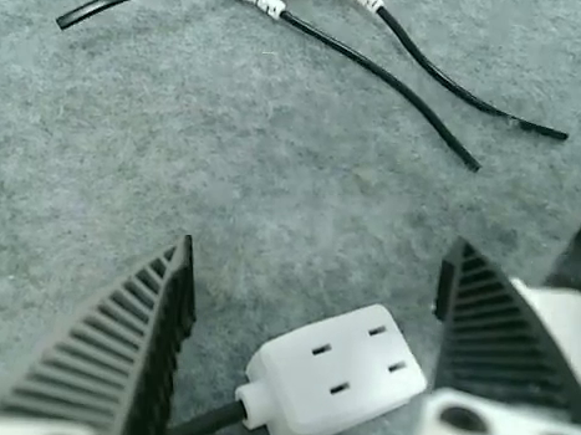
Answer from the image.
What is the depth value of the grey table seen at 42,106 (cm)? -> 23 cm.
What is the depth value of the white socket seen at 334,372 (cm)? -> 17 cm.
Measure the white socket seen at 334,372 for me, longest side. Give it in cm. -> 6 cm.
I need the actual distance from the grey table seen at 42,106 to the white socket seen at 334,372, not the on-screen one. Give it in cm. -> 15 cm.
